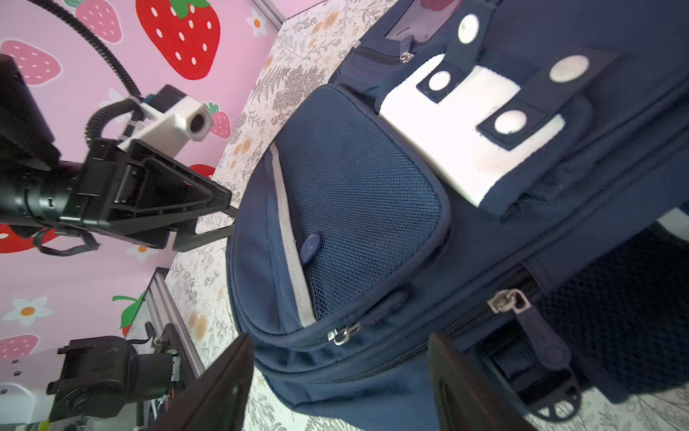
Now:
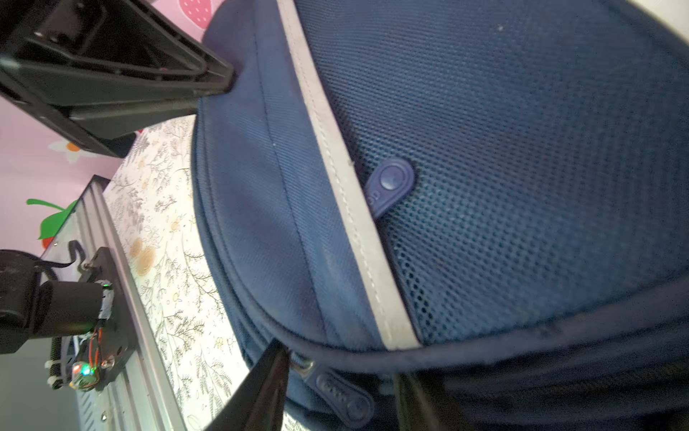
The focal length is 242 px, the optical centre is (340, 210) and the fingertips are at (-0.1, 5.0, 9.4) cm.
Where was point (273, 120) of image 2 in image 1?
[268, 228]
